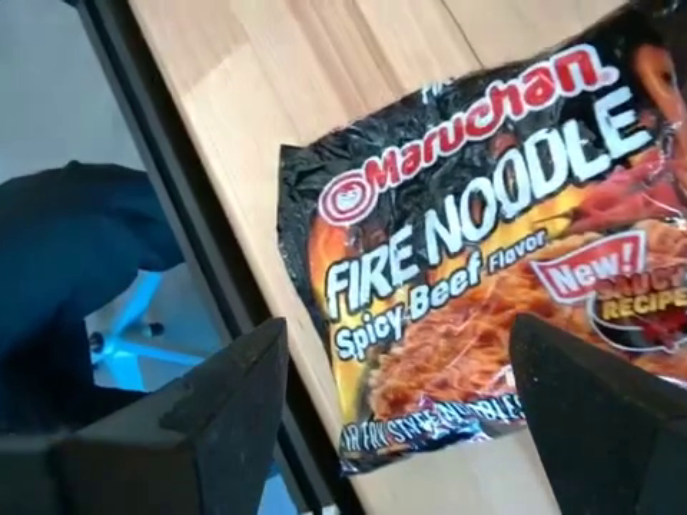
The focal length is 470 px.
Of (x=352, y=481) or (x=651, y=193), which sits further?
(x=352, y=481)

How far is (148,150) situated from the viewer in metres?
0.210

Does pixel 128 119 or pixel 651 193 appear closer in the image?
pixel 651 193

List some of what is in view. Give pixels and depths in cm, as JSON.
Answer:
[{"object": "dark Fire Noodle packet", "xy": [513, 243], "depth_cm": 12.0}]

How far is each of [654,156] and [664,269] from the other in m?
0.026

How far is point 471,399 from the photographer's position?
0.409 feet

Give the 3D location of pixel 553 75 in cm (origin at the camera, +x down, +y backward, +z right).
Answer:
(-4.8, -12.0, 5.5)

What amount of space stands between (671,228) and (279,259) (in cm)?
13.3

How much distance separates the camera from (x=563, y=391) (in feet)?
0.267

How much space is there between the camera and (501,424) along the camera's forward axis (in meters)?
0.122

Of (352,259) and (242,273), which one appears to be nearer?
(352,259)

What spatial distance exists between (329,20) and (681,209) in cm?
13.4

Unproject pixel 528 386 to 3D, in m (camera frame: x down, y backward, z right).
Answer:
(0.026, -0.094, 0.038)

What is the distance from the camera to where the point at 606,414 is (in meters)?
0.070

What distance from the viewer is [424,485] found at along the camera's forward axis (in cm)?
16.8

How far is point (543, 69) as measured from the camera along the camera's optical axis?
12.2 cm

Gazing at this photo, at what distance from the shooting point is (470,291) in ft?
0.410

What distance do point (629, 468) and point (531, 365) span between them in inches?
1.11
